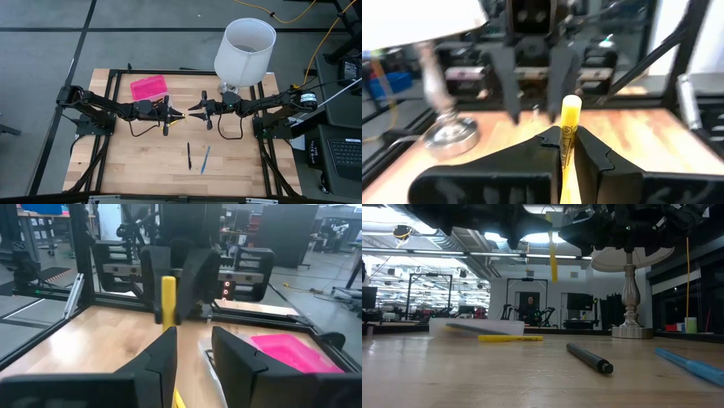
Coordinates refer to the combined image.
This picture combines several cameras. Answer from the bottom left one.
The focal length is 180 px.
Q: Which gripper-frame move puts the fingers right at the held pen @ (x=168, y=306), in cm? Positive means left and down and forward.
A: [+1.8, -1.1, +2.1]
